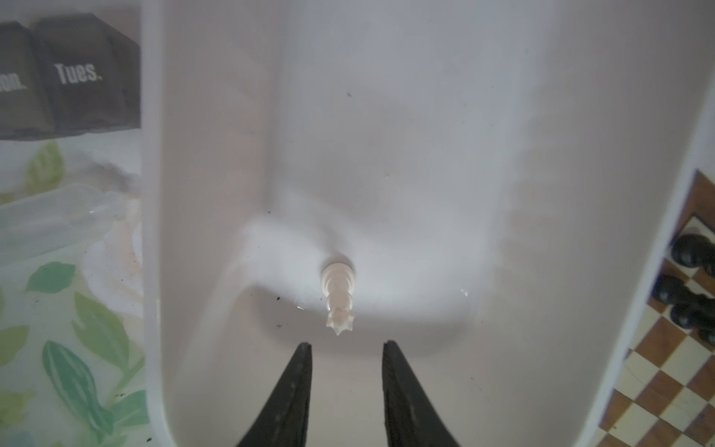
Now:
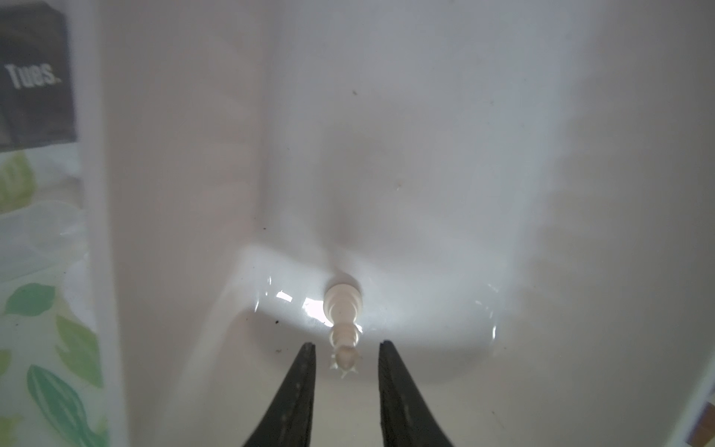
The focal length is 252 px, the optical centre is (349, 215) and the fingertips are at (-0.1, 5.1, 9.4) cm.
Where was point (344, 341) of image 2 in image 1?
[339, 305]
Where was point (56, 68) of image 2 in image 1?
[97, 67]
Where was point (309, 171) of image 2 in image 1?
[308, 160]
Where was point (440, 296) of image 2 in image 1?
[424, 275]
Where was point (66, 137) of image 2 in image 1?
[104, 126]
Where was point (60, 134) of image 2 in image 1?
[98, 123]
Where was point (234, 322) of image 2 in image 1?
[239, 297]
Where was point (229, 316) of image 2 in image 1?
[235, 291]
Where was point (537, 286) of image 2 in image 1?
[509, 265]
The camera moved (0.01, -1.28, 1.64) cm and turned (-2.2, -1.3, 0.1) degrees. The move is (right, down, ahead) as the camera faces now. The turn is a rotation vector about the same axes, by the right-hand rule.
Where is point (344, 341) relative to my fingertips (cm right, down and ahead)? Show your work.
Same point in image 1: (339, 305)
Lens distortion: small
Corrected for the turn = (339, 305) rotated by (2.2, 1.3, -0.1) degrees = (345, 294)
Disparity in y = 294 - 341 = -47 px
Pixels from centre = 294 - 215 = 79 px
Depth = (focal length * move down - pixels from centre * move ahead) / disparity = (252 * (-1.28) - 79 * 1.64) / (-47) = (-322.56 - 129.56) / (-47) = -452.12 / (-47) = 9.6 cm
Right of the camera: about -0.2 cm
Down from the camera: about 4.5 cm
From the fingertips = (right, down, depth) - fingertips = (-0.2, 4.5, 9.6) - (-0.1, 5.1, 9.4) = (-0.1, -0.6, 0.2) cm
Between the fingers? yes
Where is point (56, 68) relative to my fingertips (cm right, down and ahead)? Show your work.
Same point in image 1: (97, 67)
Lens distortion: small
Corrected for the turn = (97, 67) rotated by (2.2, 1.3, -0.1) degrees = (102, 58)
Disparity in x = 102 - 56 = 46 px
Pixels from centre = 102 - 349 = -247 px
Depth = (focal length * move right - pixels from centre * move ahead) / disparity = (252 * 0.01 - (-247) * 1.64) / 46 = (2.52 - (-405.08)) / 46 = 407.6 / 46 = 8.9 cm
Right of the camera: about -10.4 cm
Down from the camera: about -4.8 cm
From the fingertips = (right, down, depth) - fingertips = (-10.4, -4.8, 8.9) - (-0.1, 5.1, 9.4) = (-10.3, -9.9, -0.5) cm
Between the fingers? no
